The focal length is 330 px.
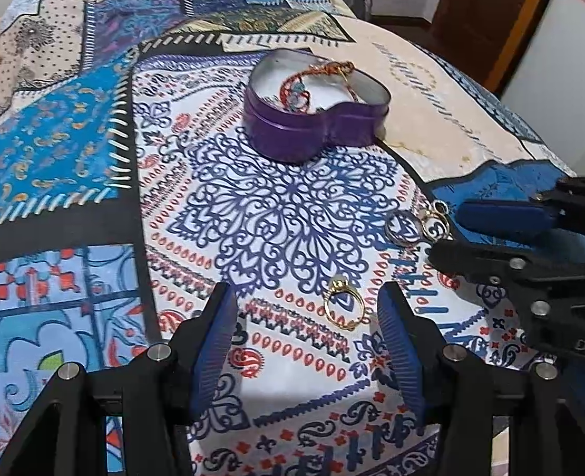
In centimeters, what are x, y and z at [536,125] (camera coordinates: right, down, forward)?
(89.1, -39.2, 88.4)

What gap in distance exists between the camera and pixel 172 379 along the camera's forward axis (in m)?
0.071

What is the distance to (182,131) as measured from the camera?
205 millimetres

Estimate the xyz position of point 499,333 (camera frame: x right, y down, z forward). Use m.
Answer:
(0.096, 0.047, 0.124)

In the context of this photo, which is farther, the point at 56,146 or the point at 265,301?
the point at 56,146

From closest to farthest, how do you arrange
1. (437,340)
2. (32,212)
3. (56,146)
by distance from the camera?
(437,340) → (32,212) → (56,146)

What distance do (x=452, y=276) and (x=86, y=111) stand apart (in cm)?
28.7

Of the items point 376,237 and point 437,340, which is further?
point 376,237

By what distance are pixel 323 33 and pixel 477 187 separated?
0.249 meters

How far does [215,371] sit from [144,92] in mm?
213

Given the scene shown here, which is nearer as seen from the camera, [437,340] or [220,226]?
[437,340]

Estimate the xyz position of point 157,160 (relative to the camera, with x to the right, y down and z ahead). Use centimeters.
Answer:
(-8.8, -4.9, 19.4)

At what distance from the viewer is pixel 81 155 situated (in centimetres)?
18.4

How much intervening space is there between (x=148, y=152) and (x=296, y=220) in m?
0.111

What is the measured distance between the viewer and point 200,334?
0.289 ft

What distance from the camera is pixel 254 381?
0.408ft

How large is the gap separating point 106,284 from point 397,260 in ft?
0.478

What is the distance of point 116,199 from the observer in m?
0.167

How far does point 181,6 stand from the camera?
1.551ft

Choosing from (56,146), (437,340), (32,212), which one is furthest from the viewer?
(56,146)

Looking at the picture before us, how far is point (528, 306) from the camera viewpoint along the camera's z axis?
0.092 meters

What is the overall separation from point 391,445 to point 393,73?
32.1cm

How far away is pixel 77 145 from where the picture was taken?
0.620ft
